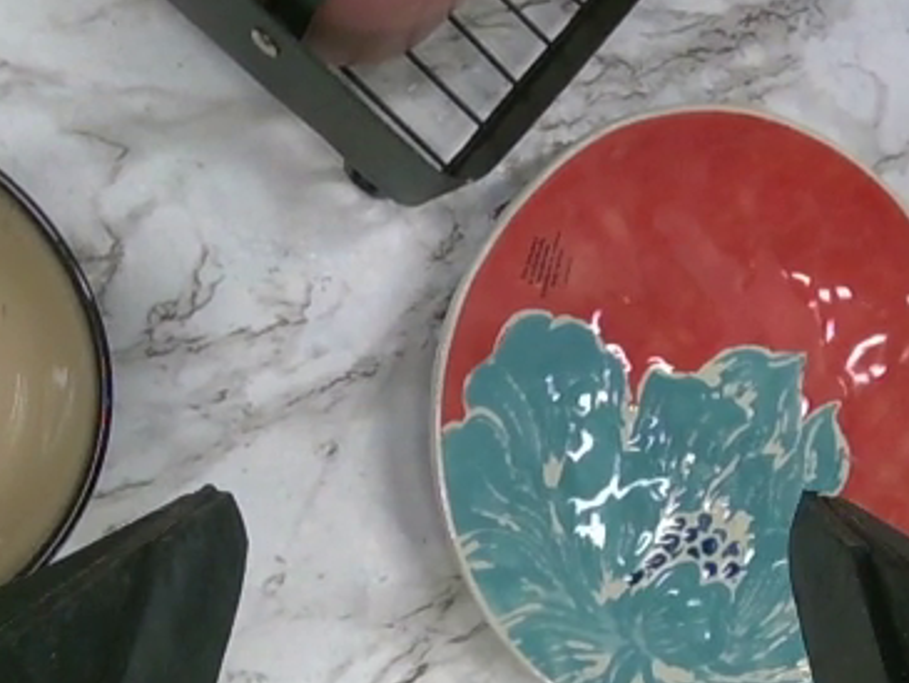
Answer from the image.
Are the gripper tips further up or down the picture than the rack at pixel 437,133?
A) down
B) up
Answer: A)
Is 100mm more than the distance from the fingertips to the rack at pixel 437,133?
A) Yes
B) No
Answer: B)
